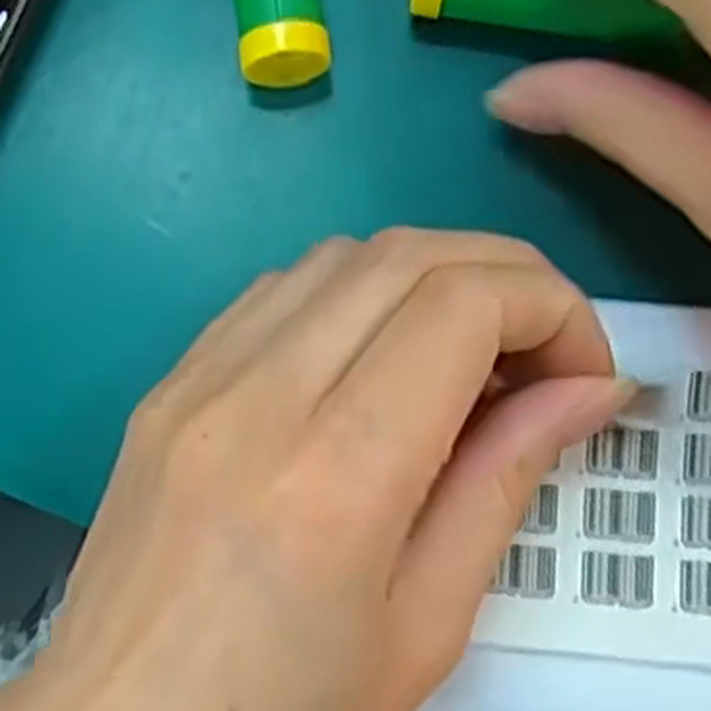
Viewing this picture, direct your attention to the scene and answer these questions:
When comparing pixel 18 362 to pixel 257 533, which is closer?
pixel 257 533

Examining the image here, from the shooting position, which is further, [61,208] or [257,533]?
[61,208]

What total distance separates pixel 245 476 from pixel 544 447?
6.5 centimetres

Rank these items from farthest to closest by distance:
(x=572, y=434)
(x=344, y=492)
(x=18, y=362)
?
(x=18, y=362) → (x=572, y=434) → (x=344, y=492)

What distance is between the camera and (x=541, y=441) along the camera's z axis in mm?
208

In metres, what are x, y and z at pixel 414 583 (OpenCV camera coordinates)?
(0.010, 0.041, 0.195)

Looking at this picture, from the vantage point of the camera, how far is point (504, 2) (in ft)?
0.756

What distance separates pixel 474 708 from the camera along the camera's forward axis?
0.740 feet

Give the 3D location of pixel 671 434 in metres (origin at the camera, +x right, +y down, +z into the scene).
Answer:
(0.066, 0.016, 0.230)

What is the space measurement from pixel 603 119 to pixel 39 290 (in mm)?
125

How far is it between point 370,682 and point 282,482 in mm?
42

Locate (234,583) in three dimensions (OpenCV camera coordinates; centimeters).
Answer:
(-1.9, 3.6, 17.2)

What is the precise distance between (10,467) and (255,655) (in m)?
0.083

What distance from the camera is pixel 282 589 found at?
0.169m

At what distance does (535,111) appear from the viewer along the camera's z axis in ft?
0.727

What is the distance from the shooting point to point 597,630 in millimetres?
224

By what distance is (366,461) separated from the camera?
0.555 ft

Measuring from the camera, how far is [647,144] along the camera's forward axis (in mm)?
204

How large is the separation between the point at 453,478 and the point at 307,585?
0.142ft

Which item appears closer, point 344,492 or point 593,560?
point 344,492

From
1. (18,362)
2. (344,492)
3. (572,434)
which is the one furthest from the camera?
(18,362)

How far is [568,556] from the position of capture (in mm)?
227

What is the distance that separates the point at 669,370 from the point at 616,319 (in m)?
0.015
